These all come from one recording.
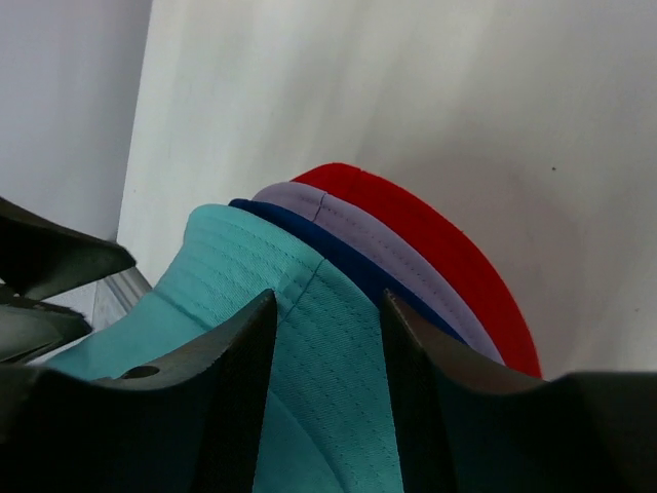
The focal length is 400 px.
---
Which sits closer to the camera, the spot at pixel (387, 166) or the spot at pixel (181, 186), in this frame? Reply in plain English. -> The spot at pixel (387, 166), by the look of it.
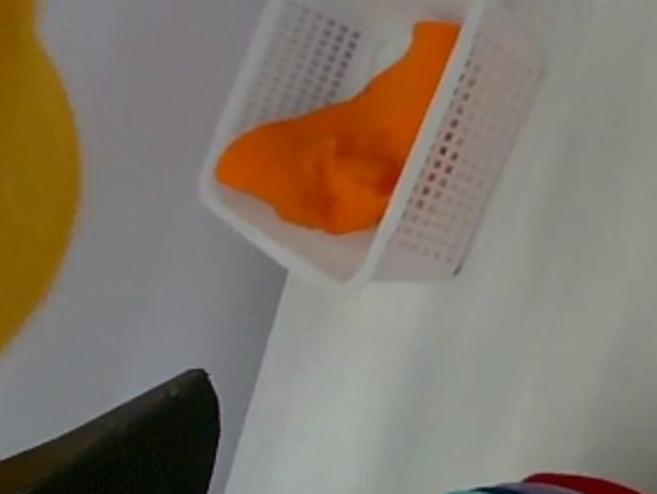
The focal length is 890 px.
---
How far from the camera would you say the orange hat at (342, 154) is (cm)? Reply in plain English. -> Roughly 79 centimeters from the viewpoint.
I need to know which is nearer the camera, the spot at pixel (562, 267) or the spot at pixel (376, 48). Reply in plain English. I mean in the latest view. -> That's the spot at pixel (562, 267).
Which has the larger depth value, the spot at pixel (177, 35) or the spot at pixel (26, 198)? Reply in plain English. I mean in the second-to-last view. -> The spot at pixel (26, 198), it's more distant.
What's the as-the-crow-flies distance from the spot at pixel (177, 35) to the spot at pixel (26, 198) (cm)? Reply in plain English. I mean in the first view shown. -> Around 35 centimeters.
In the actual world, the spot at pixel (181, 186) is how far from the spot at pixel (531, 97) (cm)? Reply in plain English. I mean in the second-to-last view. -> Roughly 44 centimeters in a straight line.
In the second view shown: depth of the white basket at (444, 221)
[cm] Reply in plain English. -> Looks like 65 centimeters.
